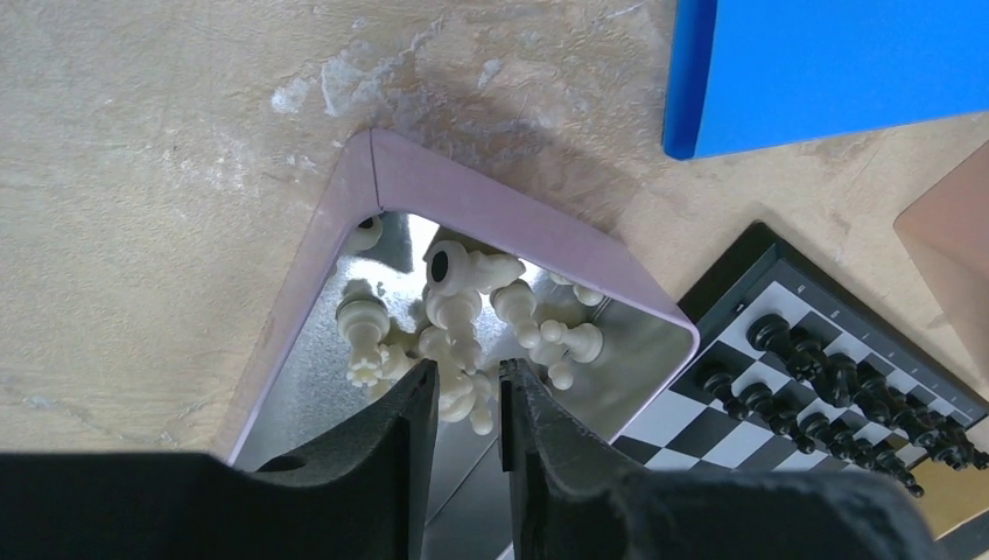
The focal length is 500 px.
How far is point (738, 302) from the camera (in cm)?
20.1
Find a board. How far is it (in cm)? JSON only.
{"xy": [764, 282], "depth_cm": 19.7}
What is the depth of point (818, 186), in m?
0.197
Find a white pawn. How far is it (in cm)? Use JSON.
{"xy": [462, 271], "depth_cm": 15.4}
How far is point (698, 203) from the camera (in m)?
0.187
